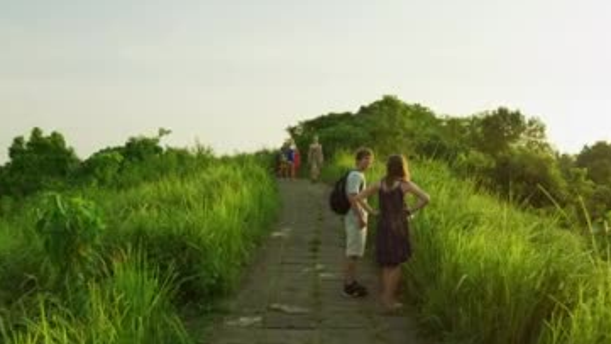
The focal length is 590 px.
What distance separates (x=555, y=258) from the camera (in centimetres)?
438

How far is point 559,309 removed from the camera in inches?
158

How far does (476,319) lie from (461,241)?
1.15 metres

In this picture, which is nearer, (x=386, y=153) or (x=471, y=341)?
(x=471, y=341)

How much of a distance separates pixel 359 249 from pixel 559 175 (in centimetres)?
2097

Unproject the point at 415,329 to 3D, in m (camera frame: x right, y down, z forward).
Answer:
(1.02, 1.46, 5.41)

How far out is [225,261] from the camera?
678 cm

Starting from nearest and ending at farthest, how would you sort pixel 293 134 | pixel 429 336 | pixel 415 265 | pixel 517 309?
pixel 517 309
pixel 429 336
pixel 415 265
pixel 293 134

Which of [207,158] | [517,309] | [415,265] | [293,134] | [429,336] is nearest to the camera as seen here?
[517,309]

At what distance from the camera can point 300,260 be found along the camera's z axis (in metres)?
8.39

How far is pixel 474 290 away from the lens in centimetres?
475

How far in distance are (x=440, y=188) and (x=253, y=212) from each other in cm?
304

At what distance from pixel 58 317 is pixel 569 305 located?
347 centimetres

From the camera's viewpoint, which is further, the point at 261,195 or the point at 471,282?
the point at 261,195

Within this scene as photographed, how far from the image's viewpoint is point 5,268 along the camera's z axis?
6169mm

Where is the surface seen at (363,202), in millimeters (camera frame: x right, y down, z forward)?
(640, 339, 6484)

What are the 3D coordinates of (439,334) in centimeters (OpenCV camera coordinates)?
(116, 140, 504)

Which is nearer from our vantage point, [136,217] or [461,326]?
[461,326]

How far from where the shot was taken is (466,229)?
643cm

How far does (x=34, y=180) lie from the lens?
26.3 metres

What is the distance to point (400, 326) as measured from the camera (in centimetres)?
553

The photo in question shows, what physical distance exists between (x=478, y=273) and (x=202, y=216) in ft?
11.6

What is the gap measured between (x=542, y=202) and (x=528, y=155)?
2218 millimetres
